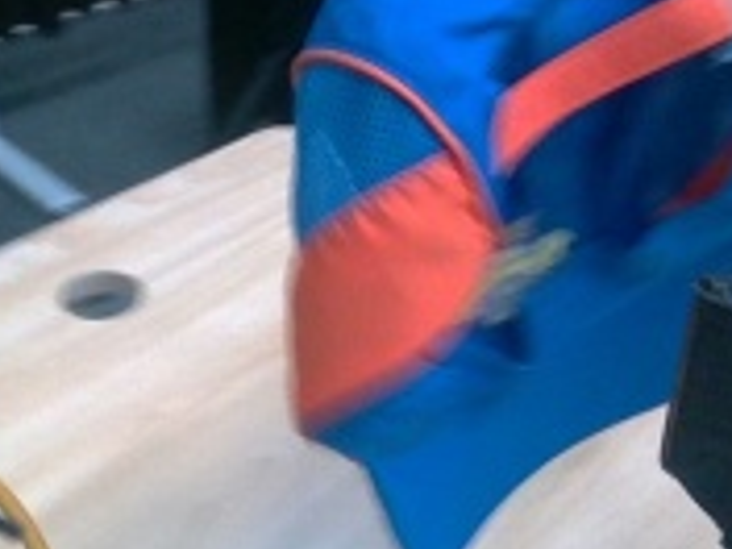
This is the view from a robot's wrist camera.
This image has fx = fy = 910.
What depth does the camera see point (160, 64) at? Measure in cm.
Around 230.0 centimeters.
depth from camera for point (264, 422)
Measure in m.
The depth is 0.469 meters.
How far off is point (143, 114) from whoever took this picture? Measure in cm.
Looks like 207.4 centimeters.
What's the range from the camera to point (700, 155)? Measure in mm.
264 millimeters from the camera.
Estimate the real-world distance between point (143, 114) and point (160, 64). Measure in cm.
28.2 centimeters
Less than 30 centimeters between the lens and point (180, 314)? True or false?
false
